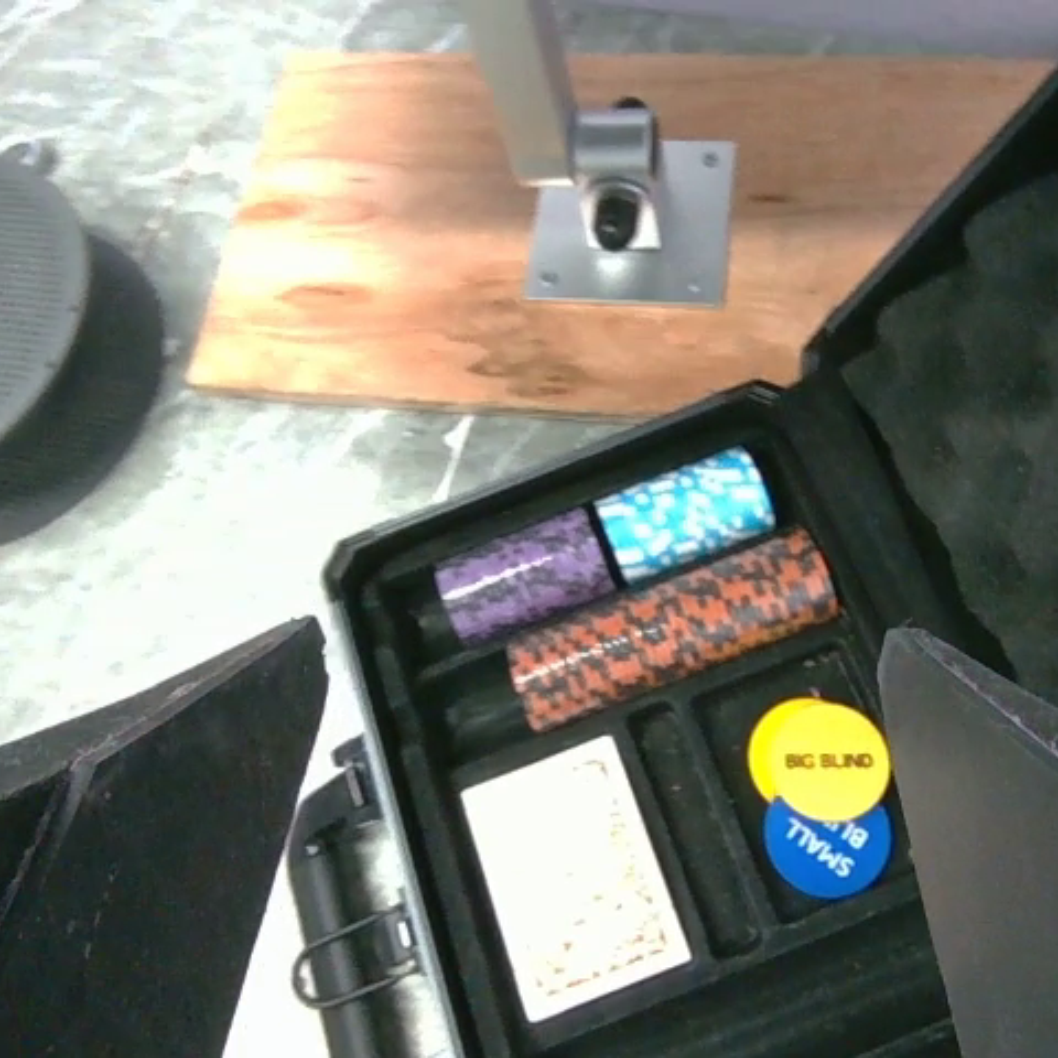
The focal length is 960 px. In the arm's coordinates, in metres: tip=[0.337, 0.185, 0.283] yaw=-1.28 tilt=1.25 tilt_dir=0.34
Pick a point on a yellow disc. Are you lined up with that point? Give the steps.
Yellow disc: pixel (818, 754)
Going straight down, the gripper lands at: (711, 801)
Gap right in the picture ≈ 0.044 m
Gap up in the picture ≈ 0.018 m
Picture right, in the arm's axes = (cos(yaw), sin(yaw)) = (cos(-1.28), sin(-1.28)) = (0.287, -0.958)
Picture up, in the arm's axes = (-sin(yaw), cos(yaw)) = (0.958, 0.287)
Move = gap right × picture right + gap up × picture up = 0.044 × (0.287, -0.958) + 0.018 × (0.958, 0.287) = (0.030, -0.037) m
Target = tip + move = (0.337, 0.185) + (0.030, -0.037) = (0.367, 0.148) m
Length of the move = √(0.030² + (-0.037)²) = 0.048 m
Lined up (within 0.02 m)? 0.048 ≥ 0.02, so no
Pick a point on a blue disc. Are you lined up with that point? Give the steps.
Blue disc: pixel (825, 849)
Going straight down, the gripper lands at: (711, 801)
Gap right in the picture ≈ 0.045 m
Gap up in the picture ≈ -0.019 m
Picture right, in the arm's axes = (cos(yaw), sin(yaw)) = (cos(-1.28), sin(-1.28)) = (0.287, -0.958)
Picture up, in the arm's axes = (-sin(yaw), cos(yaw)) = (0.958, 0.287)
Move = gap right × picture right + gap up × picture up = 0.045 × (0.287, -0.958) + (-0.019) × (0.958, 0.287) = (-0.005, -0.049) m
Target = tip + move = (0.337, 0.185) + (-0.005, -0.049) = (0.332, 0.136) m
Length of the move = √((-0.005)² + (-0.049)²) = 0.049 m
Lined up (within 0.02 m)? 0.049 ≥ 0.02, so no
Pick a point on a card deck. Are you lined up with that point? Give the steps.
Card deck: pixel (576, 876)
Going straight down, the gripper lands at: (711, 801)
Gap right in the picture ≈ -0.052 m
Gap up in the picture ≈ -0.028 m
Picture right, in the arm's axes = (cos(yaw), sin(yaw)) = (cos(-1.28), sin(-1.28)) = (0.287, -0.958)
Picture up, in the arm's axes = (-sin(yaw), cos(yaw)) = (0.958, 0.287)
Move = gap right × picture right + gap up × picture up = -0.052 × (0.287, -0.958) + (-0.028) × (0.958, 0.287) = (-0.042, 0.042) m
Target = tip + move = (0.337, 0.185) + (-0.042, 0.042) = (0.295, 0.227) m
Length of the move = √((-0.042)² + 0.042²) = 0.059 m
Lined up (within 0.02 m)? 0.059 ≥ 0.02, so no
